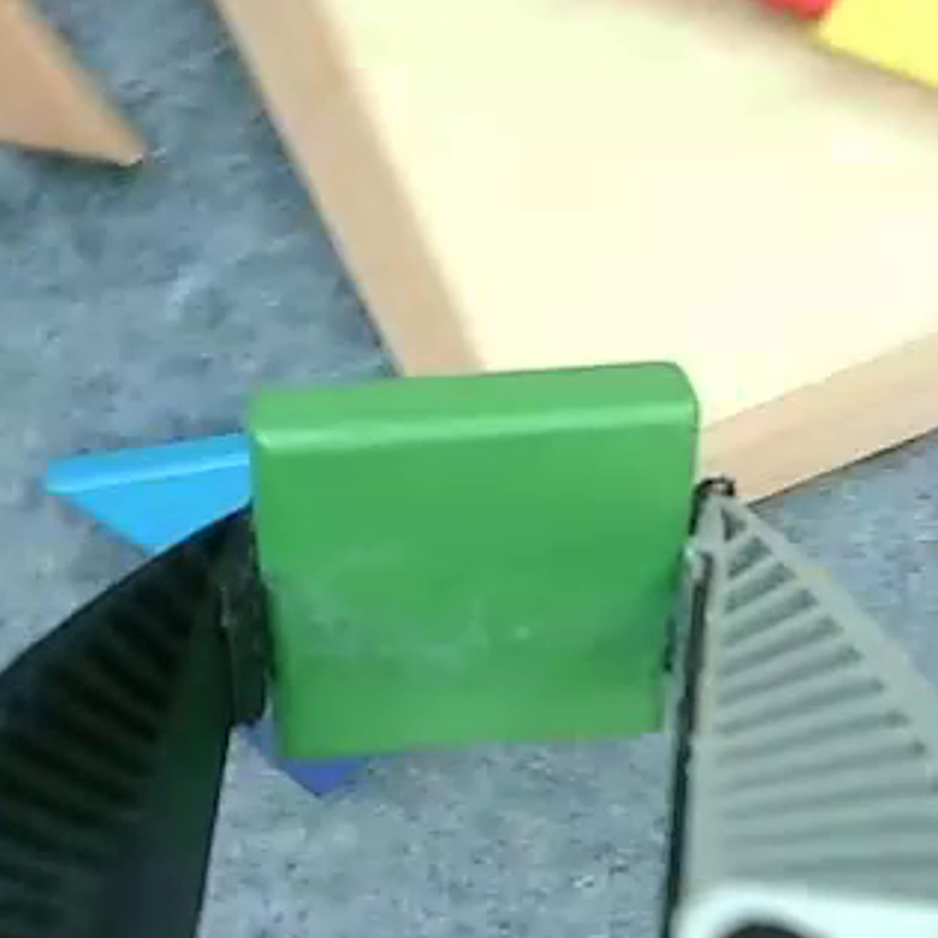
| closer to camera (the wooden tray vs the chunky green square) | the chunky green square |
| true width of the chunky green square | 3.9 centimetres |
